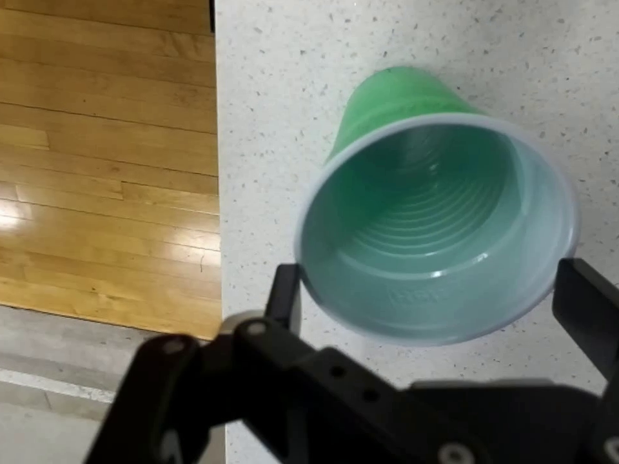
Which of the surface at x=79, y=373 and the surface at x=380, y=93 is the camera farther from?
the surface at x=79, y=373
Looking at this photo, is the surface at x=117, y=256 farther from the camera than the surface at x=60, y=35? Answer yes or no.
yes
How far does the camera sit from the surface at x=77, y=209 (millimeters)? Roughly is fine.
1313mm
